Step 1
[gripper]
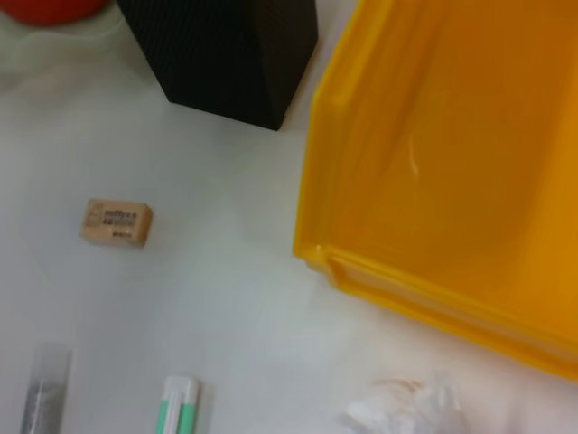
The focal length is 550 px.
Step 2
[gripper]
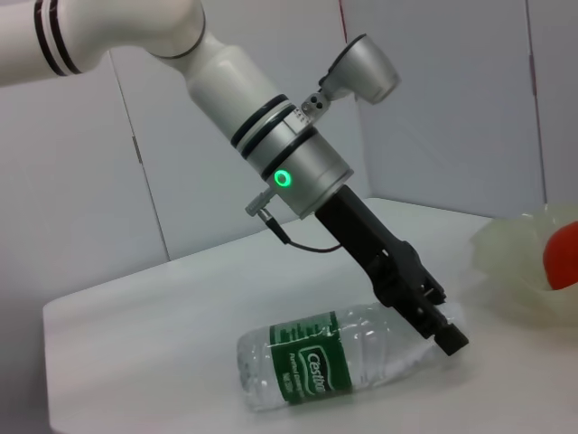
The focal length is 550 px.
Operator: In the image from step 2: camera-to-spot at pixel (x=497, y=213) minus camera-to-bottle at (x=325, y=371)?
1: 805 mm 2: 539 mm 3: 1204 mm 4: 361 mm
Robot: 4
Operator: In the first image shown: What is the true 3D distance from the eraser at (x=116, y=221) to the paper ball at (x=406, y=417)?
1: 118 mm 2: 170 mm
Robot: 2
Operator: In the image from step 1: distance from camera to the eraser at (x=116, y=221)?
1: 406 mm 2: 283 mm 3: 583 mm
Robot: 2
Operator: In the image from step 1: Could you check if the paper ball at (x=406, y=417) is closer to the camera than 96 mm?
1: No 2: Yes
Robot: 1
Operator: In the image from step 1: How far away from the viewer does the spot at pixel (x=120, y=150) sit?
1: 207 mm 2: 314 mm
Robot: 2
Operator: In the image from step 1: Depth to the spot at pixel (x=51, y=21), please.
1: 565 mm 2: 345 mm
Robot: 2
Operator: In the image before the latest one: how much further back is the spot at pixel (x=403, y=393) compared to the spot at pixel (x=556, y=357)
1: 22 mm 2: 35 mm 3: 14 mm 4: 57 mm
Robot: 2
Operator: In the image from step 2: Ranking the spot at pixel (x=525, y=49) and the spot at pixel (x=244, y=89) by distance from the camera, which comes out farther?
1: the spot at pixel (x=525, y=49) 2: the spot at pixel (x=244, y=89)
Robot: 1
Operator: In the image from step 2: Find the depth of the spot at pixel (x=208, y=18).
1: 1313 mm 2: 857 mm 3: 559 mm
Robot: 2
